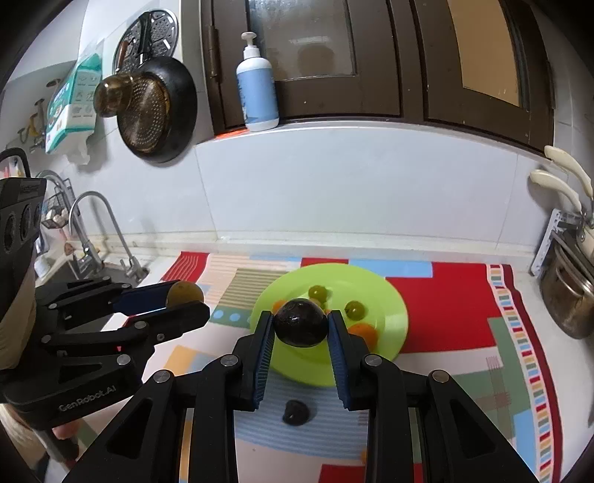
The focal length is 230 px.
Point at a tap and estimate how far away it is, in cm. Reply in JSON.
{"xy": [115, 224], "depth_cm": 38.2}
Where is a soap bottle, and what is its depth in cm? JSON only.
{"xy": [257, 86], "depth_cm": 28.0}
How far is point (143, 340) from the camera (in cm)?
8.3
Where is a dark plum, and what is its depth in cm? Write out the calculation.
Location: (301, 322)
Edge pixels: (273, 323), (328, 323)
Apparent size = 328 - 273 = 55 px
Actual size ≈ 2.7 cm
Distance from the camera = focal length · actual size / apparent size = 230 · 2.7 / 55 = 11.3 cm
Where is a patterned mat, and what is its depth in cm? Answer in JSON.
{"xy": [446, 305], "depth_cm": 30.1}
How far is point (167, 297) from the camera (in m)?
0.130
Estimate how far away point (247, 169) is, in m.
0.362
